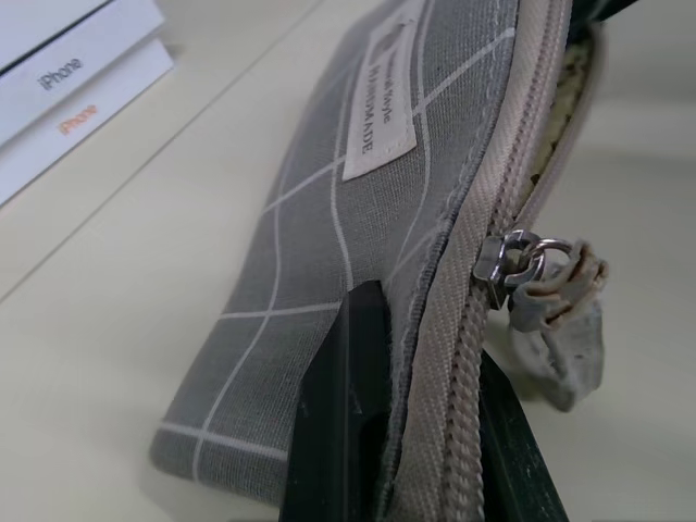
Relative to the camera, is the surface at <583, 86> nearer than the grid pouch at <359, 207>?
Yep.
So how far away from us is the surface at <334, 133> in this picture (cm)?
14.4 cm.
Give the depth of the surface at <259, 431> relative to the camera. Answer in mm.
97 mm.
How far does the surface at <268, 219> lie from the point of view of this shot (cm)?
17.0 cm.
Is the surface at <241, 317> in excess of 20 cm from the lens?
Nope.
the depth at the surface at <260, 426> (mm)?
97 mm.
